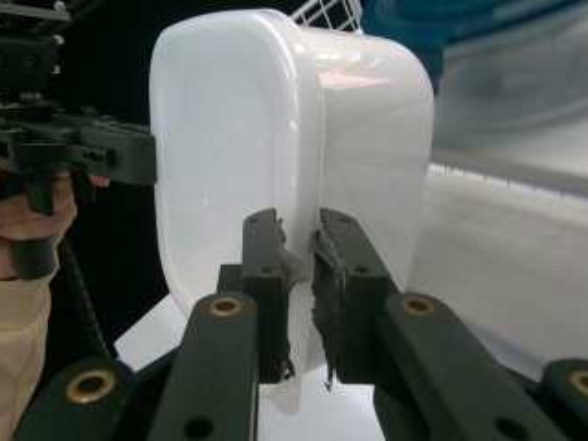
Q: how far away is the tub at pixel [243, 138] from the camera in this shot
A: It's about 137 mm away.
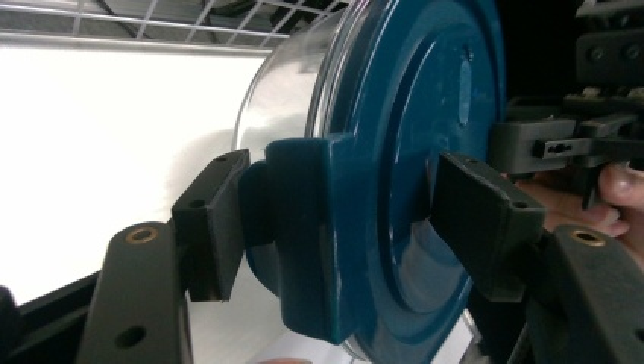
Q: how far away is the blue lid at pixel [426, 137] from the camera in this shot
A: It's about 103 mm away.
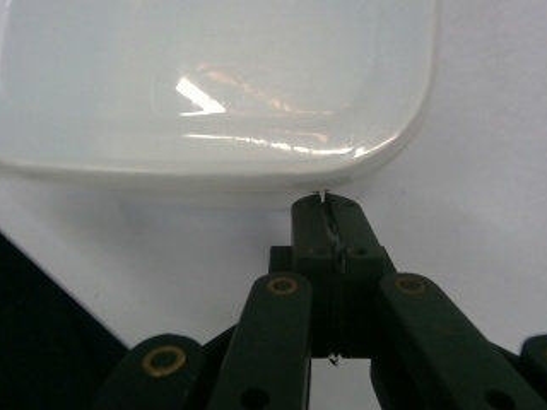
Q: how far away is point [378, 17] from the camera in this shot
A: It's about 150 mm away.
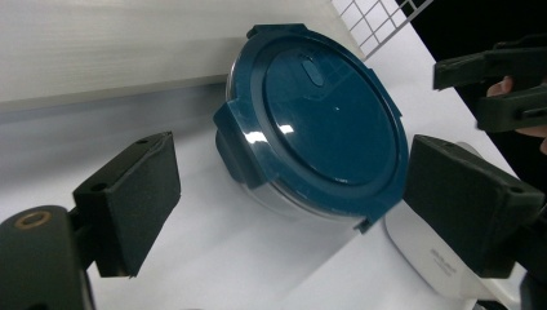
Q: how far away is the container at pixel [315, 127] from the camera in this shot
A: It's about 177 mm away.
